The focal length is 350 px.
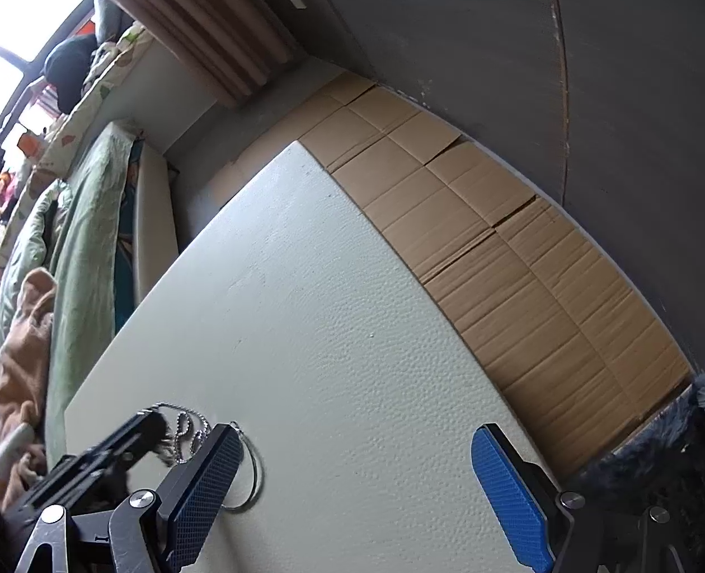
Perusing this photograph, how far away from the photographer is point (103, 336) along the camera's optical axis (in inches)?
18.97

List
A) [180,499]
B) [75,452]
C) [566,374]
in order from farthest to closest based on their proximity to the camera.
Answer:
1. [566,374]
2. [75,452]
3. [180,499]

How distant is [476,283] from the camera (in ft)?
1.99

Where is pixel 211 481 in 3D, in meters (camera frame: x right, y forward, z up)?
(-0.038, 0.075, -0.050)

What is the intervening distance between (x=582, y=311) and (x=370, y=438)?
52.4 cm

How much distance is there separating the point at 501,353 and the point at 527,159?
0.39 metres

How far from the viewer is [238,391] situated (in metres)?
0.19

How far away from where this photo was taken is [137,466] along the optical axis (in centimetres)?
21.0

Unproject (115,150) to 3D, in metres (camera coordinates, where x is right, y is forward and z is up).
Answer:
(-0.835, 0.955, 0.522)

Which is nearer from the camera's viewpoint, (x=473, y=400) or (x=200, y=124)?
(x=473, y=400)

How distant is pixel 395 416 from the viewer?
13.8 cm

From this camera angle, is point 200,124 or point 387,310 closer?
point 387,310

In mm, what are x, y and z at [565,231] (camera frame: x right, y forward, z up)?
(403, 562, 118)

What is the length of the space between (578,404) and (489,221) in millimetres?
382

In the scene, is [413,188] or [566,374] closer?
[566,374]

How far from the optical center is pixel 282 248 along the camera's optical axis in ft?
0.69

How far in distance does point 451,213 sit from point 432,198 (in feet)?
0.21

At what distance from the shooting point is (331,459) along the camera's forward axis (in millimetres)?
144

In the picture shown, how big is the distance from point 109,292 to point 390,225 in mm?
609

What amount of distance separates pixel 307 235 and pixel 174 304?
0.438 ft

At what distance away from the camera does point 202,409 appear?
0.20 m

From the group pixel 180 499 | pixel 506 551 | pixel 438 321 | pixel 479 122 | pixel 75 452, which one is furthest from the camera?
pixel 479 122

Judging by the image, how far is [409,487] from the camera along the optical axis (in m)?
0.12
